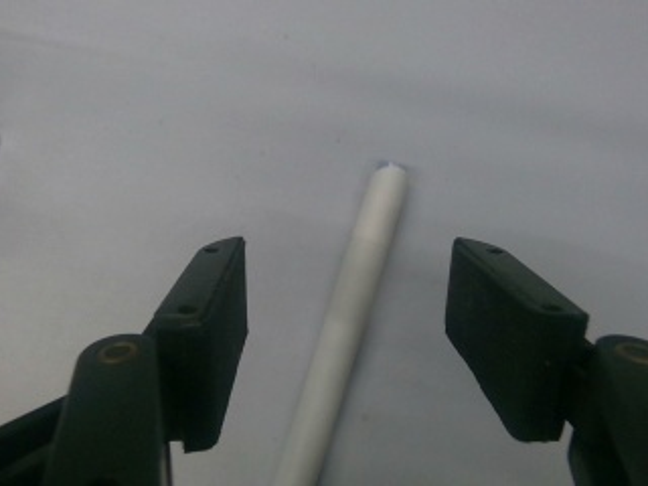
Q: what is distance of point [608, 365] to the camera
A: 6.5 centimetres
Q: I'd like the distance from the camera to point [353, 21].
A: 16.5 centimetres
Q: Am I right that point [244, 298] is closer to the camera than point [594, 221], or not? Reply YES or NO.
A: YES
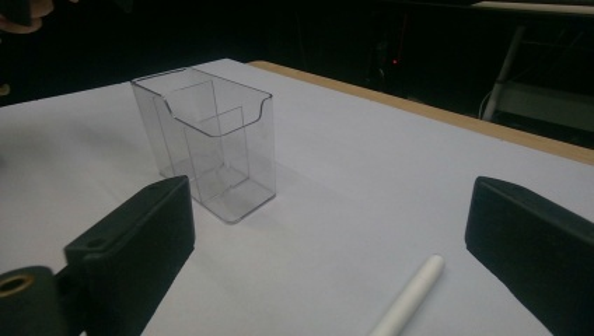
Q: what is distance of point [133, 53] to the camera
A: 94.0 centimetres
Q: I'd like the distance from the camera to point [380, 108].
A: 47.9 centimetres
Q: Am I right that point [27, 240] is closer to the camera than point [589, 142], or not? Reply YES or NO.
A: YES
